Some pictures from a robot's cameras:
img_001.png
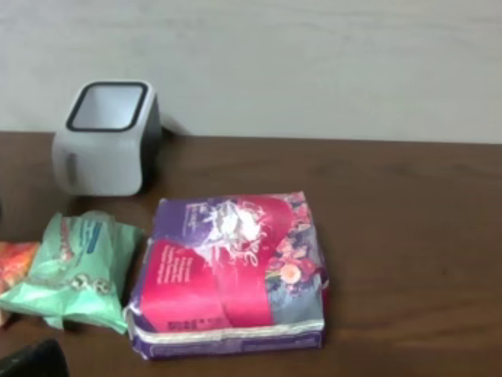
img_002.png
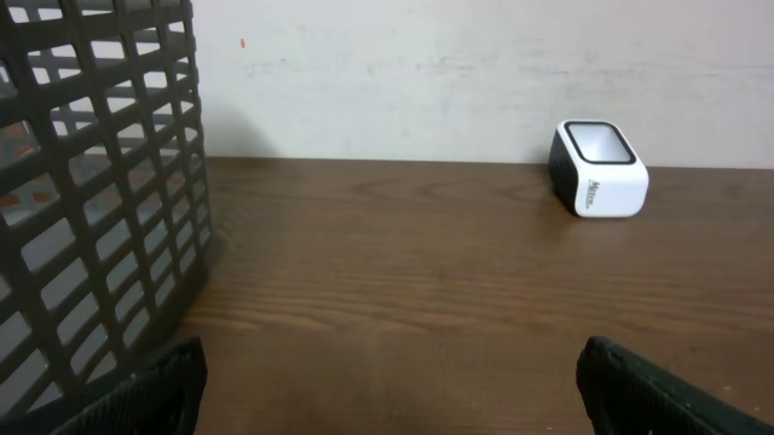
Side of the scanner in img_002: right.
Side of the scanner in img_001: left.
